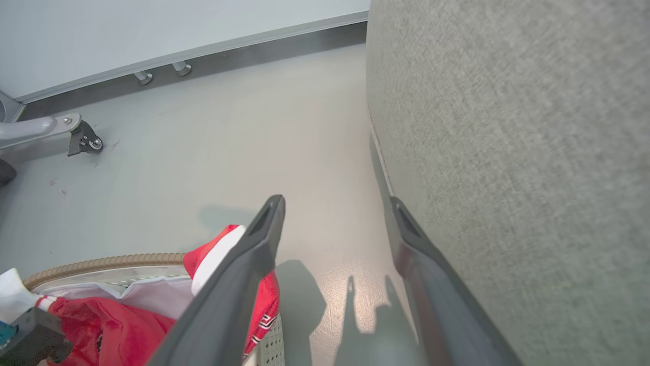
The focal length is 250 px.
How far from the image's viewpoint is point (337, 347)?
313mm

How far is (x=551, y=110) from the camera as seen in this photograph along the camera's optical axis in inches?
3.12

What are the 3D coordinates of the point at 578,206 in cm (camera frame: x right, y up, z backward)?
(7.6, -0.7, -7.2)

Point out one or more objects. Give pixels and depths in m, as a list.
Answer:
- wall skirting (228, 46): 0.512 m
- caster wheel (84, 140): 0.481 m

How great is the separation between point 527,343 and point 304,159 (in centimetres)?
38.4

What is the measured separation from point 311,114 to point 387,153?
0.910ft

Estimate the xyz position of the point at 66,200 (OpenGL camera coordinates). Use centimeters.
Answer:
(-52.2, -3.5, -48.1)

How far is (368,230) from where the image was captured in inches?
14.71

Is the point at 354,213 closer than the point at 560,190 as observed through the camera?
No

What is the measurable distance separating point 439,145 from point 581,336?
9.3cm

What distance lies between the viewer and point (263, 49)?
1.963ft

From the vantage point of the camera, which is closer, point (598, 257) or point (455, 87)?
point (598, 257)

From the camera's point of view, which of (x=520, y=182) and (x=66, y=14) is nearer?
(x=520, y=182)

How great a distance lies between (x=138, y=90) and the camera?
59.9 cm

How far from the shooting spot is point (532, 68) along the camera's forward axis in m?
0.09

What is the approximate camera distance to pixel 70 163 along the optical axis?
1.716 feet

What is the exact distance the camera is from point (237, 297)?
66 mm

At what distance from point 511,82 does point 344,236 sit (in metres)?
0.31
